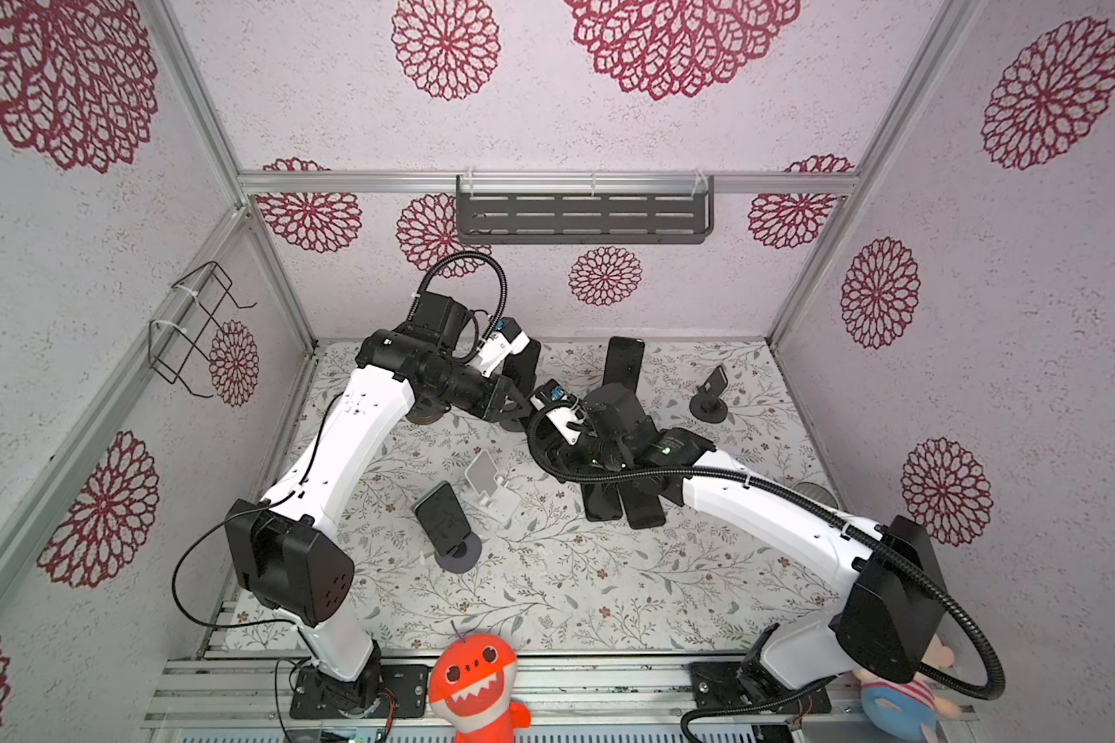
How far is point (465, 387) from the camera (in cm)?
65.7
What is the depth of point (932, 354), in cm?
82.1
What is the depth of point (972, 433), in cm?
74.8
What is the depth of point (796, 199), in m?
1.002
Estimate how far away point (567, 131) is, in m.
0.894
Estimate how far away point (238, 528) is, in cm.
44.2
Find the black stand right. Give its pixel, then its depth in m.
(708, 405), 1.075 m
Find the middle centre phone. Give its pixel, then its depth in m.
(638, 487), 0.600 m
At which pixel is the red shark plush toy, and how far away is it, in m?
(472, 678), 0.687 m
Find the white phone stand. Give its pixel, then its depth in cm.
(496, 495), 94.5 cm
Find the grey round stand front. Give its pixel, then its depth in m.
(467, 551), 0.900 m
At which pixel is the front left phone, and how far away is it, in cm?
(441, 515), 102.3 cm
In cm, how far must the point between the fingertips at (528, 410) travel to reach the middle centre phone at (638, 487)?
22.0
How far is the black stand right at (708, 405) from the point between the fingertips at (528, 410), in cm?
51.1
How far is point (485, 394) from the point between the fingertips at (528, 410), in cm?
10.4
